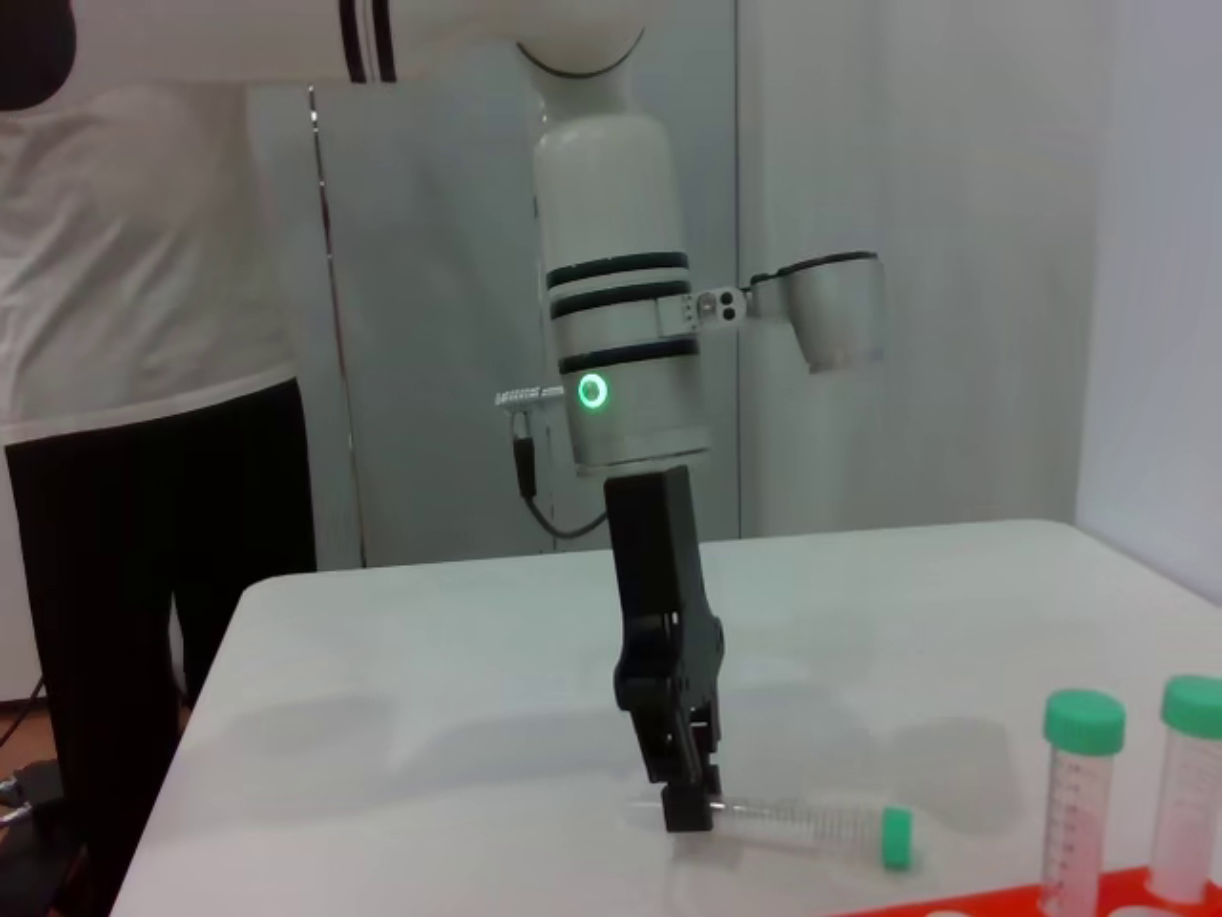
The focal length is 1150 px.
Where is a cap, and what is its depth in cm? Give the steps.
Pixel: (1083, 721)
Edge pixels: (1085, 690), (1085, 755)
Apparent span = 755 − 690 = 65 px
Physical span ≈ 1.9 cm
Depth = focal length × physical span / apparent span = 1150 × 1.9 / 65 = 33.6 cm
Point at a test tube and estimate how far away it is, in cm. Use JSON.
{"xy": [1190, 801], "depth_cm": 34.5}
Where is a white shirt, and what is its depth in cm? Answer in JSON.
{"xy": [107, 182], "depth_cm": 93.1}
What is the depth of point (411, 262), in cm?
171.1
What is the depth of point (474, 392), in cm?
179.4
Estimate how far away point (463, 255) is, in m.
1.727
